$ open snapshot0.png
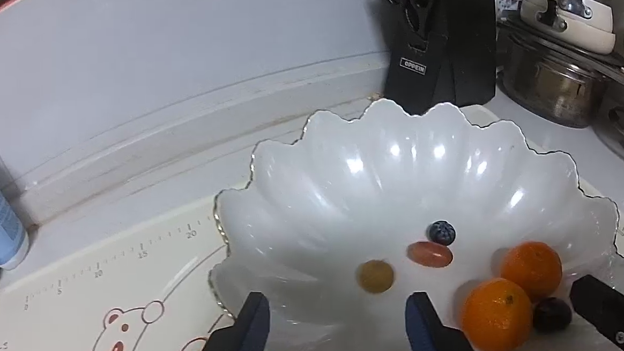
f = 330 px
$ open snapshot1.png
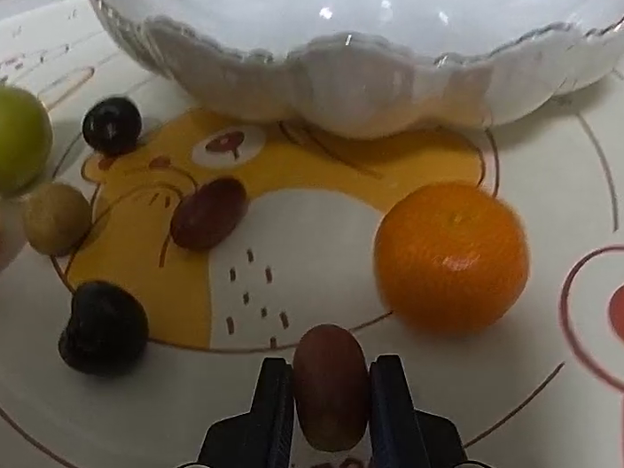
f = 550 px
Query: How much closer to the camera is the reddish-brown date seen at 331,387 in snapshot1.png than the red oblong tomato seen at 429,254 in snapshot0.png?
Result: 113 millimetres.
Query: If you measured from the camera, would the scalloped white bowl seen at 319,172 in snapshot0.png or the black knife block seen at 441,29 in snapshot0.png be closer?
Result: The scalloped white bowl.
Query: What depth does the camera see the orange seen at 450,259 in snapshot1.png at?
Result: 144 millimetres.
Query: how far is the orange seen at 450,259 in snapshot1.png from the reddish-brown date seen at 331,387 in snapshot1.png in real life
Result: 50 millimetres.
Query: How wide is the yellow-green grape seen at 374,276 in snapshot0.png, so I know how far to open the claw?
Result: 28 millimetres.
